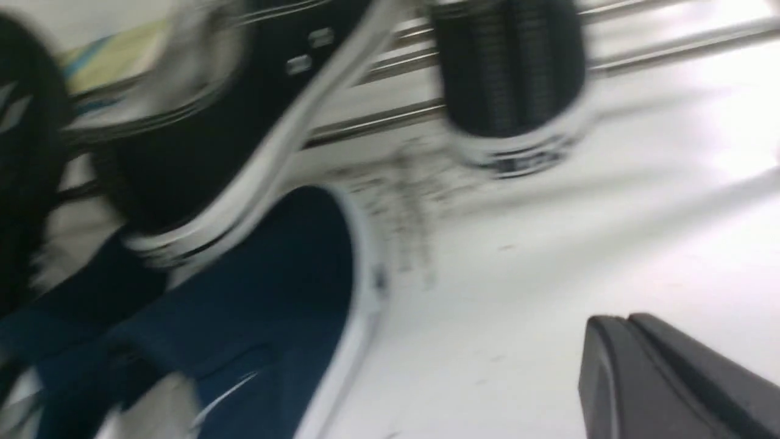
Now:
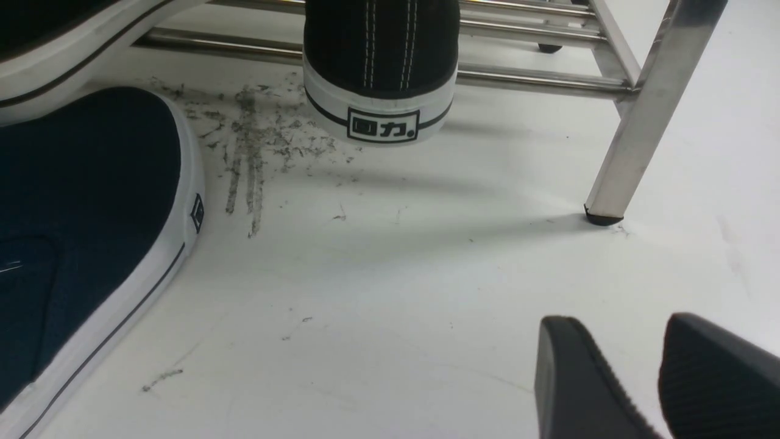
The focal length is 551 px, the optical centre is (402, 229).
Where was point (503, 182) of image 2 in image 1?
[671, 161]
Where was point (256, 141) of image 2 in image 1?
[415, 195]
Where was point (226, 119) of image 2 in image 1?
[385, 182]
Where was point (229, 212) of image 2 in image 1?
[406, 270]
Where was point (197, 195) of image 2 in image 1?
[375, 266]
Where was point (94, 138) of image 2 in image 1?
[287, 245]
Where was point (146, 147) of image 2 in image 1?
[327, 238]
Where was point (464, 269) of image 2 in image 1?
[652, 269]
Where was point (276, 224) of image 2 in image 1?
[453, 271]
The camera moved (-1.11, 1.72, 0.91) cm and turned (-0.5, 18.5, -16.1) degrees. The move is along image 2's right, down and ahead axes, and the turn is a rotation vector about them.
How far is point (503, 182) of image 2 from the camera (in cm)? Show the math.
Match in image 1: (671, 161)
Lens distortion: small
Corrected for the turn = (671, 161) rotated by (0.5, -18.5, 16.1) degrees = (485, 209)
Parallax in y = 209 - 182 = 27 px
Pixels from centre = 209 - 229 = -20 px
Depth = (focal length · move down - pixels from centre · move ahead) / parallax = (551 · 1.72 - (-20) · 0.91) / 27 = (947.72 - (-18.2)) / 27 = 965.92 / 27 = 35.8 cm
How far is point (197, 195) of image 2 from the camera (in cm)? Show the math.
Match in image 1: (375, 266)
Lens distortion: small
Corrected for the turn = (375, 266) rotated by (0.5, -18.5, 16.1) degrees = (180, 228)
Parallax in y = 228 - 195 = 33 px
Pixels from centre = 228 - 229 = -1 px
Depth = (focal length · move down - pixels from centre · move ahead) / parallax = (551 · 1.72 - (-1) · 0.91) / 33 = (947.72 - (-0.91)) / 33 = 948.63 / 33 = 28.7 cm
